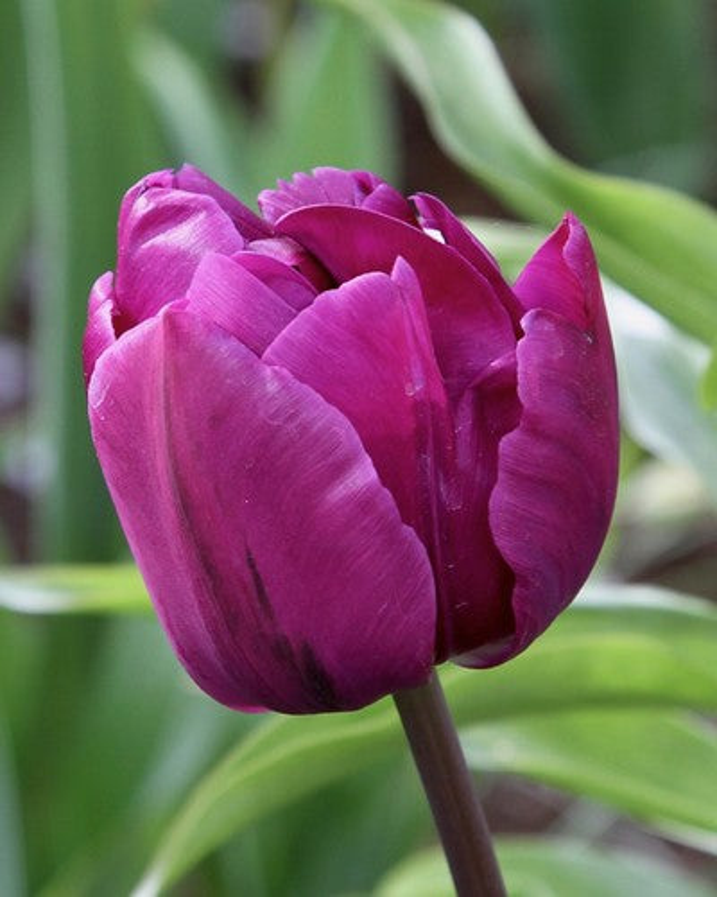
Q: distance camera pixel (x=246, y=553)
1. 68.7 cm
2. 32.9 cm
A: 2. 32.9 cm
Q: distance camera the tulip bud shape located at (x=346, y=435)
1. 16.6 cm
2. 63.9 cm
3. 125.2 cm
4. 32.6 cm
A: 4. 32.6 cm
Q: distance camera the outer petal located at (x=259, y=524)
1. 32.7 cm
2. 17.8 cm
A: 1. 32.7 cm
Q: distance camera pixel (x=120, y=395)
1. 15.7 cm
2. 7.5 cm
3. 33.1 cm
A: 3. 33.1 cm
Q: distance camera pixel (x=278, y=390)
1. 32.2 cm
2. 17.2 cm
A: 1. 32.2 cm
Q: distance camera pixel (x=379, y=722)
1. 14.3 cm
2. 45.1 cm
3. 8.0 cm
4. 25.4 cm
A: 2. 45.1 cm
